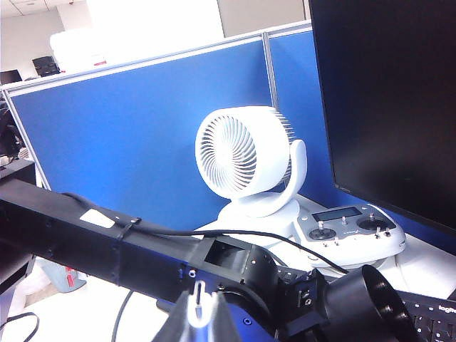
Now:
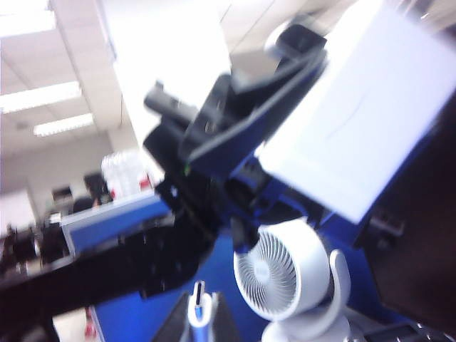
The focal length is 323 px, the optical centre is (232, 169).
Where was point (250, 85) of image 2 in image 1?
moved
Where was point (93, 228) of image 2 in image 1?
[40, 96]
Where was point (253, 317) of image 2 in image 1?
[211, 198]
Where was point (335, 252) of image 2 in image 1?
[297, 141]
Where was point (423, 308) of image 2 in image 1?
[374, 186]
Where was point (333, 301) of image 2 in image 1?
[288, 185]
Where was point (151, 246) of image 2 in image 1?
moved
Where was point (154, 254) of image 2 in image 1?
moved
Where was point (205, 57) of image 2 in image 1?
out of view
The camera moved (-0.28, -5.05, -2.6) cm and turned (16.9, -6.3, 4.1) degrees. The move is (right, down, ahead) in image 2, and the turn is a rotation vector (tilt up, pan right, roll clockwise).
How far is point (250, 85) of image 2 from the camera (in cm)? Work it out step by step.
In image 1: it moved, so can't triangulate
Depth by eye ≈ 14.5 cm
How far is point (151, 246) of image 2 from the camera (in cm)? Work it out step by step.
In image 1: it moved, so can't triangulate
Depth by eye ≈ 27.0 cm
